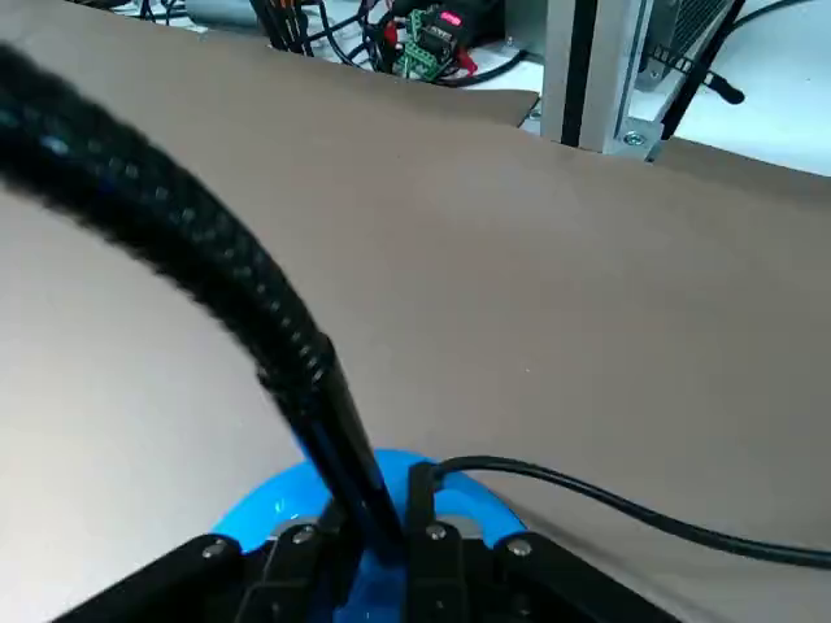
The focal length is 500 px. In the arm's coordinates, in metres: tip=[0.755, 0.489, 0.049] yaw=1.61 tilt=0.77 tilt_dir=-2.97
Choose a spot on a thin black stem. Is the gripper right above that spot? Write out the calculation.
Thin black stem: at (305, 370)
Spot straight below the gripper: (389, 489)
Error right in the picture ≈ 0.007 m, ignoring height (the point only appears left of the landing spot because of the viewpoint)
Error up in the picture ≈ -0.016 m, ignoring height (the point only appears above the landing spot because of the viewpoint)
Picture right, in the arm's axes = (cos(yaw), sin(yaw)) = (cos(1.61), sin(1.61)) = (-0.039, 0.999)
Picture up, in the arm's axes = (-sin(yaw), cos(yaw)) = (-0.999, -0.039)
Move = error right × picture right + error up × picture up = 0.007 × (-0.039, 0.999) + (-0.016) × (-0.999, -0.039) = (0.016, 0.008) m
Goal = tip + move = (0.755, 0.489) + (0.016, 0.008) = (0.771, 0.497) m
Distance to move = √(0.016² + 0.008²) = 0.018 m
Lined up (within 0.02 m)? 0.018 < 0.02, so yes
